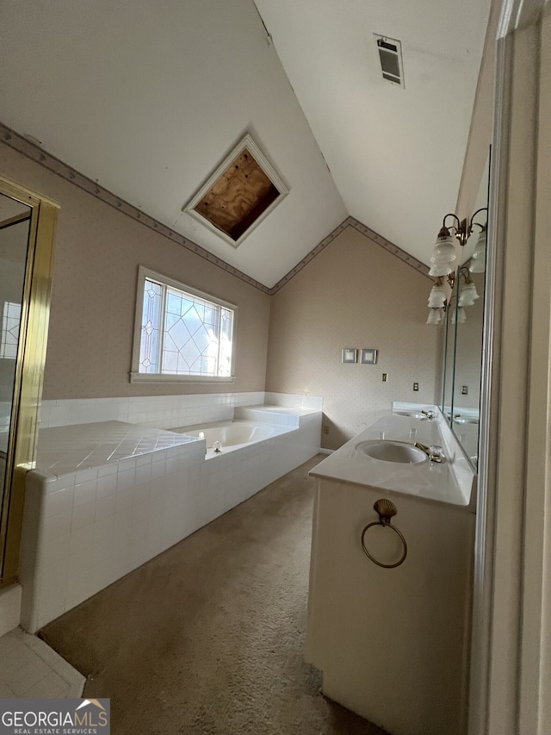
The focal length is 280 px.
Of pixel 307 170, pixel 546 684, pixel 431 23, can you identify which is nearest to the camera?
pixel 546 684

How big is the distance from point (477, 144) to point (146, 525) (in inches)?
106

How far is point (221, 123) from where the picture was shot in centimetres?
228

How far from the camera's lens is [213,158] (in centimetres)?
249

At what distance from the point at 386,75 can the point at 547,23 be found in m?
1.37

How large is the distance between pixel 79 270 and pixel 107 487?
1724mm

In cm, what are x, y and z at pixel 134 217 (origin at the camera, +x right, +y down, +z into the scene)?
(-129, -137, 260)

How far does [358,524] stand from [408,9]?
81.7 inches

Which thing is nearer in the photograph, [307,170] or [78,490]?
[78,490]

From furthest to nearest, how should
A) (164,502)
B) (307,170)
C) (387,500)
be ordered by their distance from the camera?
1. (307,170)
2. (164,502)
3. (387,500)

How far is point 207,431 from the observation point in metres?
3.21

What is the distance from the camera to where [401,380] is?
3736 mm

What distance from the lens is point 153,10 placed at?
5.20ft

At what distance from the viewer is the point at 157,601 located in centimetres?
142

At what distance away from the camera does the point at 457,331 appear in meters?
1.81

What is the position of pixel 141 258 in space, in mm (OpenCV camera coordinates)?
(-1275, -1033, 2695)

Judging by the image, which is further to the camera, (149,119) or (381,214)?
(381,214)

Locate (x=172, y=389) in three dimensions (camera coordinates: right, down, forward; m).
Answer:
(-1.12, 0.23, 3.08)

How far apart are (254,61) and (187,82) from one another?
522 mm

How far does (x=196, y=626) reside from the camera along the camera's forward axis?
50.6 inches

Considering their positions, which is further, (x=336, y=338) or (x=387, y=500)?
(x=336, y=338)

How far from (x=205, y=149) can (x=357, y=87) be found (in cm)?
127

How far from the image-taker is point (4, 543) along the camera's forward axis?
127cm
